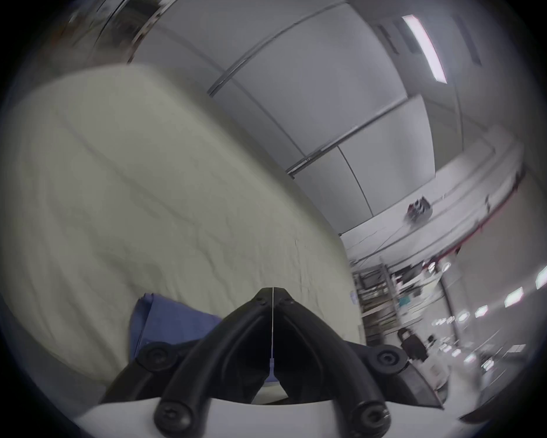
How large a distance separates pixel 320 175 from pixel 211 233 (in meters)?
1.381

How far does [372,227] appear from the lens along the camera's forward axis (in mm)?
2545

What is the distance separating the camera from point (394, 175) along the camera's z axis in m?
1.511

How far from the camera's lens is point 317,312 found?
587 millimetres

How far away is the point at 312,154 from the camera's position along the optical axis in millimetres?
1390

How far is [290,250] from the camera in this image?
0.645m

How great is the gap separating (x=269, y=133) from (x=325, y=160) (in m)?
0.560

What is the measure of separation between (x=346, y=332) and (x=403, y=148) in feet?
5.718

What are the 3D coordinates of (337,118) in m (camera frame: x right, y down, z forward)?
(0.535, -0.844, 1.158)

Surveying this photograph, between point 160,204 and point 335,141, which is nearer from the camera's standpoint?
point 160,204

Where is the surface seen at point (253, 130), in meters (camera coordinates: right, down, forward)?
(-0.167, -0.732, 1.241)

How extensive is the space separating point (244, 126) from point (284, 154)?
1.399ft

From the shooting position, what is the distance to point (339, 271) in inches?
43.29

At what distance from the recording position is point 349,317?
2.862 feet

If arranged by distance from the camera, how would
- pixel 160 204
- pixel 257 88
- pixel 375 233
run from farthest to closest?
pixel 375 233
pixel 257 88
pixel 160 204

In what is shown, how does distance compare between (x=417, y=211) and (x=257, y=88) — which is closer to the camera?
(x=257, y=88)

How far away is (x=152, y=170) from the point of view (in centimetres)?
30.1

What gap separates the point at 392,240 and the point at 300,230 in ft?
7.292

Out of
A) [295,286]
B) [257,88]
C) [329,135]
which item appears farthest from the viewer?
[329,135]

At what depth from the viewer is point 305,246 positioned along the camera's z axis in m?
0.784

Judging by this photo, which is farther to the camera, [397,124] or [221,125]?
[397,124]

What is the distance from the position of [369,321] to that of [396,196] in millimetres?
2193

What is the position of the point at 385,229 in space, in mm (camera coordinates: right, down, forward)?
(1857, 176, 2344)
